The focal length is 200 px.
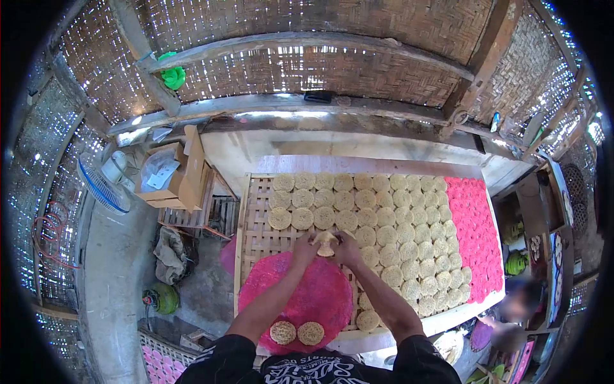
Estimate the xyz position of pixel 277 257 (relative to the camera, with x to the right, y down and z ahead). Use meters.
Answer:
(-0.095, 0.214, 0.586)

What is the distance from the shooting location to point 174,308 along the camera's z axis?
3.081 ft

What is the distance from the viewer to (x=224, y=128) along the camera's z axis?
809 millimetres

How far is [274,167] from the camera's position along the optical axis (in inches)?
30.62

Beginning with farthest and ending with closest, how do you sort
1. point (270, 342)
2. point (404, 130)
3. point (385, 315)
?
point (404, 130) → point (270, 342) → point (385, 315)

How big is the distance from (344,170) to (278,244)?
1.243 feet

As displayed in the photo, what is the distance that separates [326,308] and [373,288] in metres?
0.186

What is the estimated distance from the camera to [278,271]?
1.843 feet

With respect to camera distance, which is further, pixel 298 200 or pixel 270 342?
pixel 298 200

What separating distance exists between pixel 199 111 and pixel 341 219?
0.730 metres

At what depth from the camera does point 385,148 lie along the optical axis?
87.6cm

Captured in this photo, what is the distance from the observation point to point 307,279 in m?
0.565

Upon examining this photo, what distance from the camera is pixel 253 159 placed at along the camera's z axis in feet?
3.177

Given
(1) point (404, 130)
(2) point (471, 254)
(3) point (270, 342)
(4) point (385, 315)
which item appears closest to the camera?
(4) point (385, 315)

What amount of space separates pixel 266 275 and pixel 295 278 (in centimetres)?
14.1

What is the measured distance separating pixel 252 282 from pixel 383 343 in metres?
0.494

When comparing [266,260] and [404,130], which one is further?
[404,130]

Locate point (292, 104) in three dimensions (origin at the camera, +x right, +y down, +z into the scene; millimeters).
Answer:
(-63, -338, 727)

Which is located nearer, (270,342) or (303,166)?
(270,342)

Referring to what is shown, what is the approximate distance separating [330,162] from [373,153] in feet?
0.855

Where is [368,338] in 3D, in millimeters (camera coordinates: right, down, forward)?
(201, 493, 488)

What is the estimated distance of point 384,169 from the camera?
2.525 ft

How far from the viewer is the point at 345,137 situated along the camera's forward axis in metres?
0.836
